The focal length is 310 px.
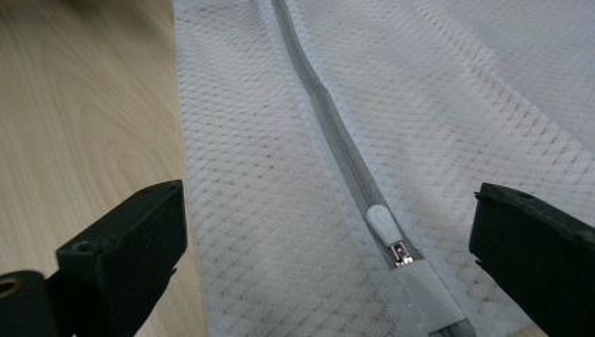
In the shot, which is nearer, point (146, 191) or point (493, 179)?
point (146, 191)

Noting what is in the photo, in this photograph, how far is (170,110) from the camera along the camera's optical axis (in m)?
0.18

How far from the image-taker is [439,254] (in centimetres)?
12.9

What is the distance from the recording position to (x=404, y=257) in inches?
5.05

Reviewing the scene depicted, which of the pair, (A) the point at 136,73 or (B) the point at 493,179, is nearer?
(B) the point at 493,179

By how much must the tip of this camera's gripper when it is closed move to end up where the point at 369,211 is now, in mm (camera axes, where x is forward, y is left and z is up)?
(28, -25, -13)

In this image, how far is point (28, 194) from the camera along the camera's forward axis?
0.15 meters

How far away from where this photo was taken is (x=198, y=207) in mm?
142

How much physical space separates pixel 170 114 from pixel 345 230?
120mm

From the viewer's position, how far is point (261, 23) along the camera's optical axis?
0.23 m

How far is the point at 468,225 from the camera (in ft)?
0.45

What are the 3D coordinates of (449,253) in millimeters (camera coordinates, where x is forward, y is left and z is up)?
(129, -65, -36)

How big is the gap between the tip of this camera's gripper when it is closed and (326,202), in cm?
3.3

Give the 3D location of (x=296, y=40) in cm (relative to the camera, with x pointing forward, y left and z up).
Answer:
(21.6, 0.0, 9.1)

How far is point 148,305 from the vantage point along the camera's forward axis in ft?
0.23

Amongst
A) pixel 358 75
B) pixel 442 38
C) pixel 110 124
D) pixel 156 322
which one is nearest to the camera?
pixel 156 322

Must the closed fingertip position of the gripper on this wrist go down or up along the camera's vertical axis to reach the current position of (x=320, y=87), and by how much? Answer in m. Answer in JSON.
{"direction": "up", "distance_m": 0.056}

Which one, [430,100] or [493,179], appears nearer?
[493,179]

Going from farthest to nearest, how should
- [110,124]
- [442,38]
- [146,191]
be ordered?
[442,38], [110,124], [146,191]

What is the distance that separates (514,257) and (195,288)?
0.354 feet

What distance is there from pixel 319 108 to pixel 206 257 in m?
0.10

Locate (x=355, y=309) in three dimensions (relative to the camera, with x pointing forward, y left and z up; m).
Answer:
(0.116, -0.022, -0.054)

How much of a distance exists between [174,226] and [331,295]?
0.07m

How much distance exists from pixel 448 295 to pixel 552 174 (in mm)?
90

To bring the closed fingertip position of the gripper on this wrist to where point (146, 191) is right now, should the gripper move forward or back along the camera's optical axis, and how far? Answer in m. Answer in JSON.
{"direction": "back", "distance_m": 0.031}

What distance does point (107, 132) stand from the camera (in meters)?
0.17

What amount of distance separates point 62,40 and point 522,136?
12.27 inches
